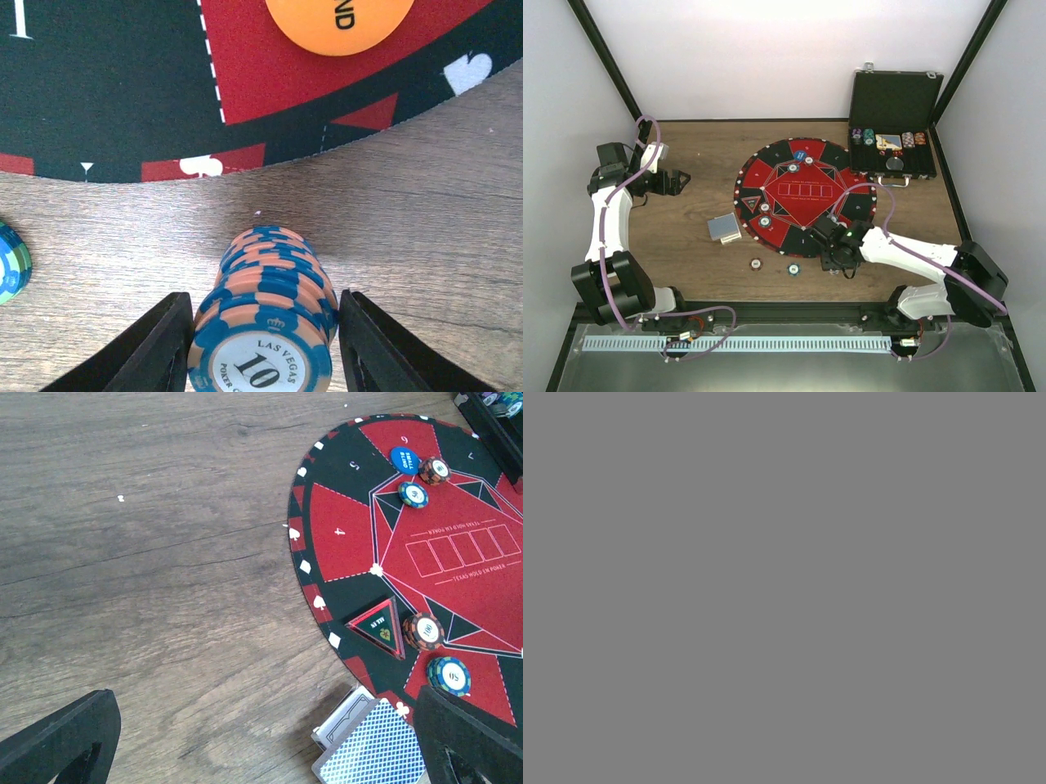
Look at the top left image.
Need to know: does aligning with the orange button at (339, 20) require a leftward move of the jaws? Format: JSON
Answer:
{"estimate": false}
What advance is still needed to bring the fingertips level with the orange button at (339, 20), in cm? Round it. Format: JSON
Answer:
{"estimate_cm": 4}
